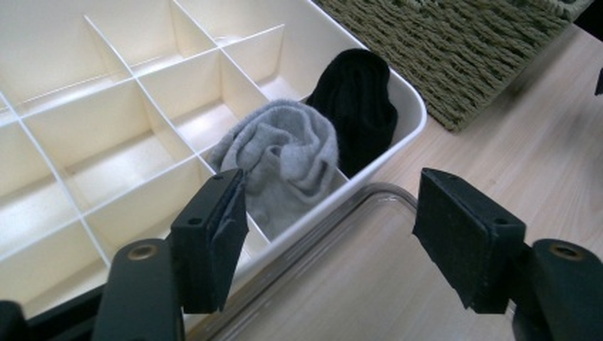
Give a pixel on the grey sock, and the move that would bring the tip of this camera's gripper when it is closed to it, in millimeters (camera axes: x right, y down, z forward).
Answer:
[285,152], offset (-18, -15, 35)

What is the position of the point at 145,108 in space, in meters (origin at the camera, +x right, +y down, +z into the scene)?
(-0.098, -0.039, 0.194)

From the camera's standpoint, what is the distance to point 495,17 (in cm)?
21.1

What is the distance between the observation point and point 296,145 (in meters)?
0.151

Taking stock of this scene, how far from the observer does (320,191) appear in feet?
0.480

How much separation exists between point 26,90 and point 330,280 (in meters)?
0.229

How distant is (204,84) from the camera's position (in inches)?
8.55

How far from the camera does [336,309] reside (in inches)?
7.15

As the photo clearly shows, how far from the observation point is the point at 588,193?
280mm

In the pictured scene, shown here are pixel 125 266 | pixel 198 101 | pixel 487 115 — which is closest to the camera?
pixel 125 266

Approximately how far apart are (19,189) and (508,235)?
0.232 metres

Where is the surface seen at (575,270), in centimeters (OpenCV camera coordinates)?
(5.2, 1.9, 5.7)

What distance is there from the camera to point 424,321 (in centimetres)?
18.8

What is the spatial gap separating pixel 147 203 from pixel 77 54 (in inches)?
4.95

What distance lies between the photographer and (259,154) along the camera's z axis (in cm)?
15.7

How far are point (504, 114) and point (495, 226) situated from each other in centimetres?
30.5

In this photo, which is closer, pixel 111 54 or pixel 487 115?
pixel 111 54

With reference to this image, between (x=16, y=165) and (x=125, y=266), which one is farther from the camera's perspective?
(x=16, y=165)
